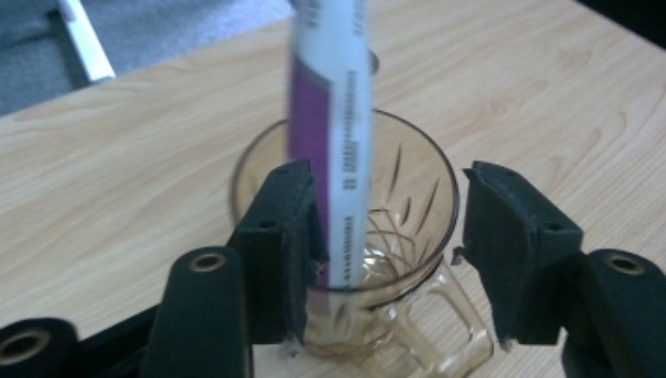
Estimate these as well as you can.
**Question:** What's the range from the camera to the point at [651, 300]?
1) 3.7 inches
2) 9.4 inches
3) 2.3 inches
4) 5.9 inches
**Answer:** 3) 2.3 inches

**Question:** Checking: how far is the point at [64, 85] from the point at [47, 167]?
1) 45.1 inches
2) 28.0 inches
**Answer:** 1) 45.1 inches

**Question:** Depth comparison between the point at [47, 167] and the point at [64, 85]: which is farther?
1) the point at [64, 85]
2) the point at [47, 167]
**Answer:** 1) the point at [64, 85]

